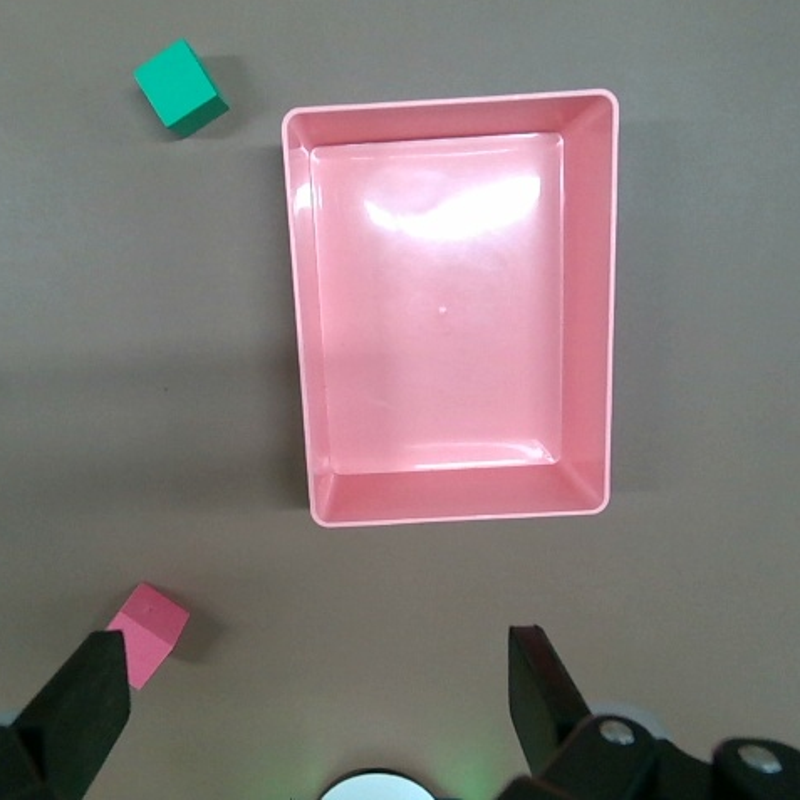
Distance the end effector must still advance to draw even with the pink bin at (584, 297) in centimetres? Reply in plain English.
Only counting the approach direction, the pink bin is forward of the fingertip plane by 38.7 centimetres.
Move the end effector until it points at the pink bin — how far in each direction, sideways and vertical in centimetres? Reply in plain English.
The alignment correction needed for the pink bin in the gripper's own frame is 20.0 centimetres to the right and 10.1 centimetres up.
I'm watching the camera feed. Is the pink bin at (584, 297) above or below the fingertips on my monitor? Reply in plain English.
The pink bin at (584, 297) appears above the fingertips in the camera image.
